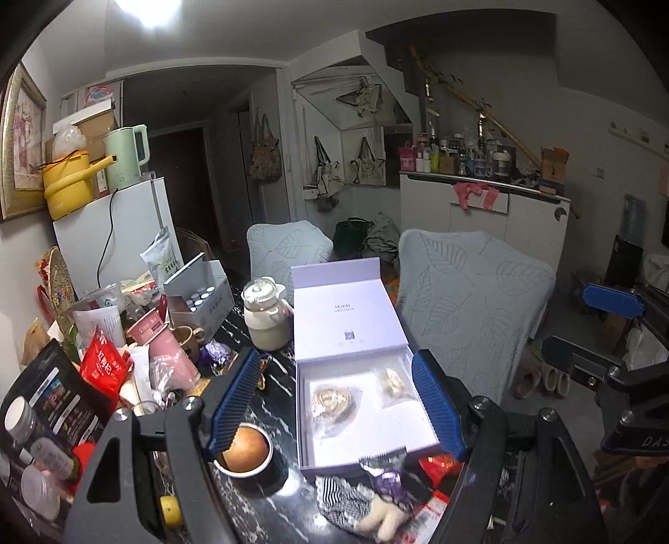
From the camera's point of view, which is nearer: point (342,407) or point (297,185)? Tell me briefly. Point (342,407), it seems.
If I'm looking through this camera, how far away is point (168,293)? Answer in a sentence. That's 54.2 cm.
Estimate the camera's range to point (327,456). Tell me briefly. 33.9 cm from the camera.
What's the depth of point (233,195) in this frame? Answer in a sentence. Point (233,195) sits about 317.2 cm away.
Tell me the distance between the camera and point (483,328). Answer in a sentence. I'd estimate 57.3 cm.
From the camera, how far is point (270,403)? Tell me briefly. Estimated at 44.7 cm.
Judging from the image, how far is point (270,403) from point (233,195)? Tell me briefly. Around 332.0 cm, point to point.
